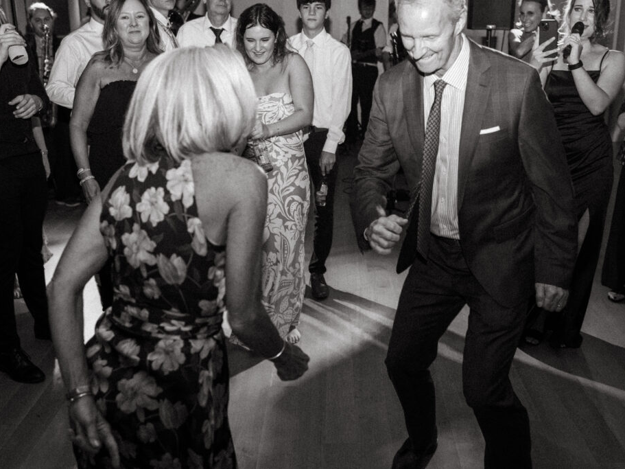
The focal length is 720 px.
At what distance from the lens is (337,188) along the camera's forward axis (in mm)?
7395

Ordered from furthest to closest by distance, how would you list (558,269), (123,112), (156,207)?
(123,112), (558,269), (156,207)

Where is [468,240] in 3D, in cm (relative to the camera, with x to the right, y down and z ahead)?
(44, 2, 202)

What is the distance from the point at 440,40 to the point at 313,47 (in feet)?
7.85

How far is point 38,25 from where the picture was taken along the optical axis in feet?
19.7

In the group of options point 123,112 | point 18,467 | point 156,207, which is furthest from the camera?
point 123,112

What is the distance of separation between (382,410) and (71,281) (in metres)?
1.76

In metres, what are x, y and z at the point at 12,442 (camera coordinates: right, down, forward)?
(-1.12, 0.77, 2.68)

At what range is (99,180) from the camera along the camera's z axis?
3087 millimetres

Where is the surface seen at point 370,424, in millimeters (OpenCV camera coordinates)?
(224, 738, 2800)

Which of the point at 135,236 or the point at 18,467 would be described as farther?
the point at 18,467

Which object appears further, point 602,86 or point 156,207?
point 602,86

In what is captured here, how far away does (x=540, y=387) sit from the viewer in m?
3.08

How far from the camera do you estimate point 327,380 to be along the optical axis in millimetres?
3184

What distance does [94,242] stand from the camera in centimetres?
146

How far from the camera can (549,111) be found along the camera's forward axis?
1.94 metres

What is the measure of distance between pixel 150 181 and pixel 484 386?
3.68ft

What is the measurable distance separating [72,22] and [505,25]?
18.1 feet

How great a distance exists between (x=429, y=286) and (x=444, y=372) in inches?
46.5

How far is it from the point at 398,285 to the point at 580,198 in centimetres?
141

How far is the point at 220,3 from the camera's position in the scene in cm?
422

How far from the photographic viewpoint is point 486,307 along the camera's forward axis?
2.03 metres

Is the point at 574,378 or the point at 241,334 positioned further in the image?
the point at 574,378
